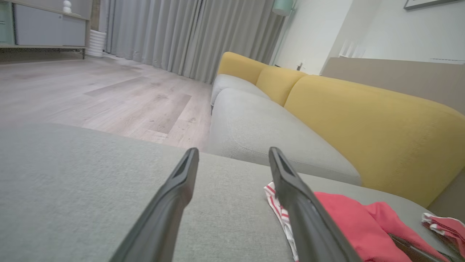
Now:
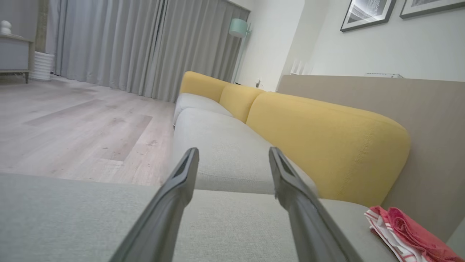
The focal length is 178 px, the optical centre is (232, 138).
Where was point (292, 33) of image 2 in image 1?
[346, 10]
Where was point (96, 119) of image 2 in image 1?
[143, 94]
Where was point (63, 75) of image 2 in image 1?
[113, 53]
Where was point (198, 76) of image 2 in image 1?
[236, 58]
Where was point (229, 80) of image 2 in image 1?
[268, 62]
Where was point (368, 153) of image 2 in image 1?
[425, 145]
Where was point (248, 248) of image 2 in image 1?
hidden
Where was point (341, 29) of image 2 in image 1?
[405, 7]
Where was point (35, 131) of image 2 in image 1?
[93, 101]
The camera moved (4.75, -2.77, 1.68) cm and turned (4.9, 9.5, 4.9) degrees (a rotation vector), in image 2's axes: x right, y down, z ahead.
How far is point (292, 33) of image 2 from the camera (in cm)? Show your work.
In image 1: (346, 10)
Lens distortion: too large to triangulate
Depth by eye ≈ 175.6 cm
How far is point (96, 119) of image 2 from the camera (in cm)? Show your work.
In image 1: (143, 94)
Lens distortion: small
Without the rotation = (143, 94) rotated by (-4.9, -9.5, -4.9) degrees = (101, 116)
Shift in x = 101 − 96 = 5 px, too small to triangulate
Depth by eye ≈ 153.5 cm
